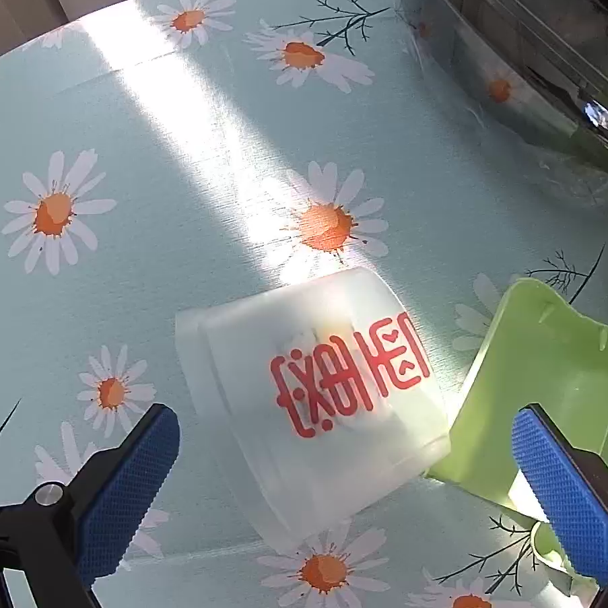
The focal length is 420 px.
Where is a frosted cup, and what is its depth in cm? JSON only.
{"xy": [312, 387], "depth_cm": 9.0}
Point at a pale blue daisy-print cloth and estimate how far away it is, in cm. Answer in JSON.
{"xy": [227, 138], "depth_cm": 17.8}
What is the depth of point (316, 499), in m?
0.089
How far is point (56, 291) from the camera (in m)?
0.155
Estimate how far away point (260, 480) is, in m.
0.084
